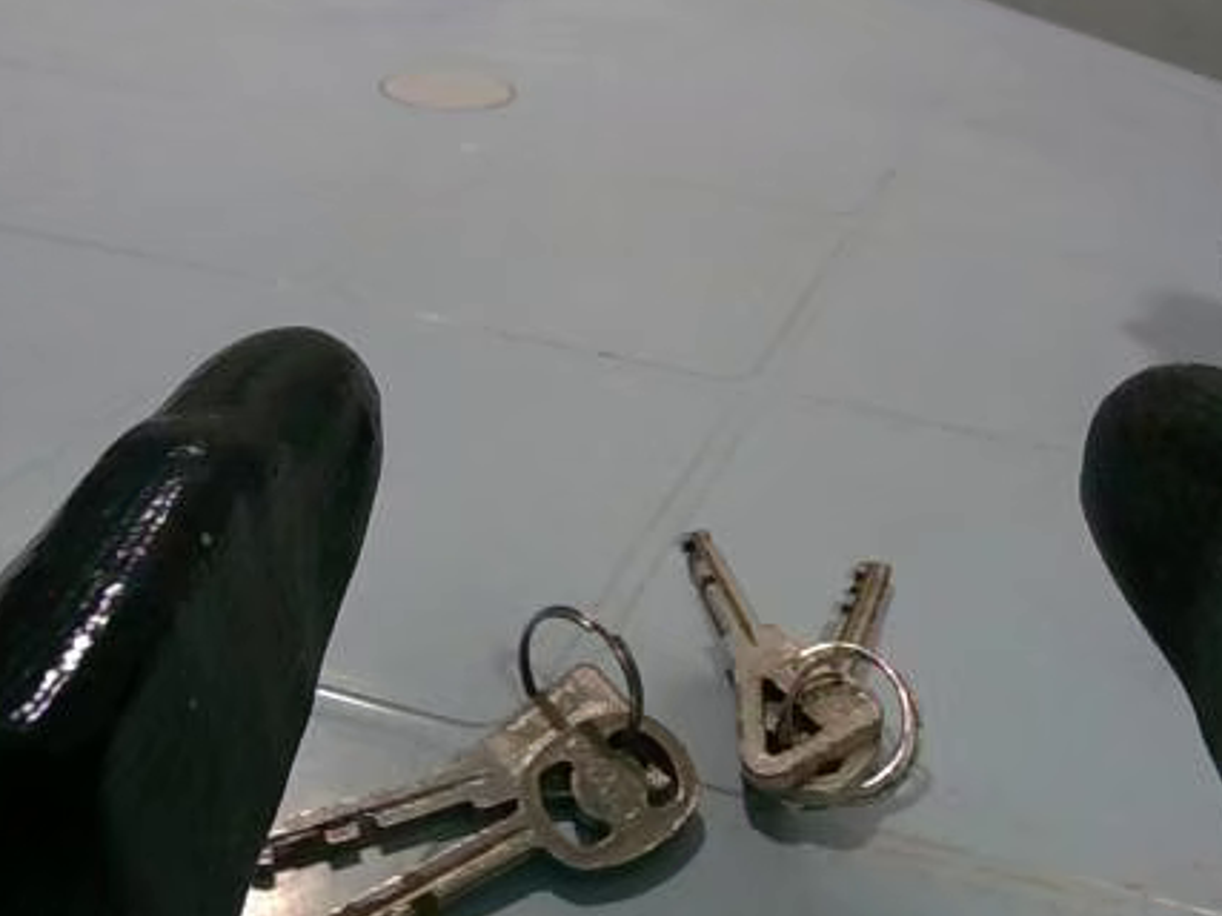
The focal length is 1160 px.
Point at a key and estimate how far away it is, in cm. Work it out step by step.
Location: (628, 788)
Edges: (332, 911), (689, 755)
Span in pixels = √((689 − 332)² + (911 − 755)²) = 390 px
Real span ≈ 5.0 cm
Depth = focal length × real span ÷ span in pixels = 1160 × 5.0 ÷ 390 = 14.9 cm
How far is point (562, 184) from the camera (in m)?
0.38
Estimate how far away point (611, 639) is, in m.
0.20
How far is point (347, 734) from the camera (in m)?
0.17
